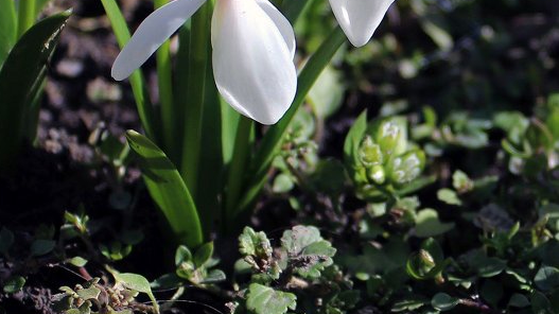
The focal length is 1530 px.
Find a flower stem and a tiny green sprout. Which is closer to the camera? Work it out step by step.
Flower stem: pixel (202, 28), depth: about 31.4 cm
Tiny green sprout: pixel (383, 160), depth: about 35.1 cm
Compare the depths: 31.4 < 35.1
Answer: flower stem
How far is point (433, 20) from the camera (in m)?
0.449
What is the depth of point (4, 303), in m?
0.337
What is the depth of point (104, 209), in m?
0.366
